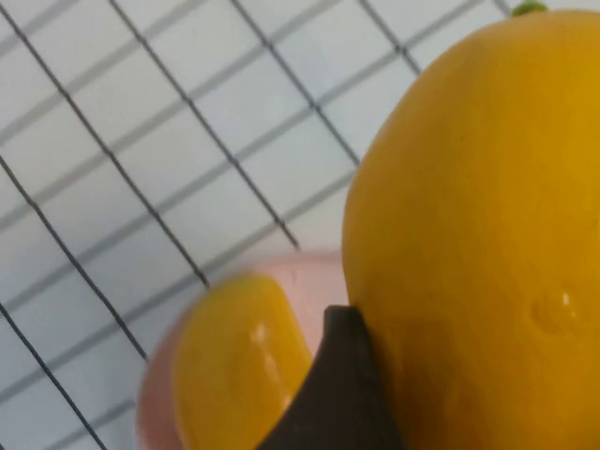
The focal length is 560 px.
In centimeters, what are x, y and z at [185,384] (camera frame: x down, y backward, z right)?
(6.1, -22.9, -4.5)

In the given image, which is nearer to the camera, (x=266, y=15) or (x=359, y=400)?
(x=359, y=400)

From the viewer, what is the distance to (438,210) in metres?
0.084

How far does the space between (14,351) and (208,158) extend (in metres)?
0.147

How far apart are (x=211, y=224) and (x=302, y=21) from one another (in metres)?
0.106

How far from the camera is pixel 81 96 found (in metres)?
0.286

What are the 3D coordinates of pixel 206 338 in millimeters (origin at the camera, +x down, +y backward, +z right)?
(43, -227, -36)

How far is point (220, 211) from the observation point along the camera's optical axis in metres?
0.277

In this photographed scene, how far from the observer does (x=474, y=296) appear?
0.260ft

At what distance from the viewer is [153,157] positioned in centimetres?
28.2

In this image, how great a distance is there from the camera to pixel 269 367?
0.725 feet

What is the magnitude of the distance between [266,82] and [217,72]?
25mm

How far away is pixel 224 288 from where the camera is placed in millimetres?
246

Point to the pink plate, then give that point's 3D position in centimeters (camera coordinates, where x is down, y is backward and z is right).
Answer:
(314, 276), at (2.1, -26.8, 0.9)

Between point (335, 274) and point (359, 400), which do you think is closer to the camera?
point (359, 400)

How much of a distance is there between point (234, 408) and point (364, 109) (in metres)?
0.144

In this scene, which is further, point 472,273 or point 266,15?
point 266,15

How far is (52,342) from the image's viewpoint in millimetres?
298
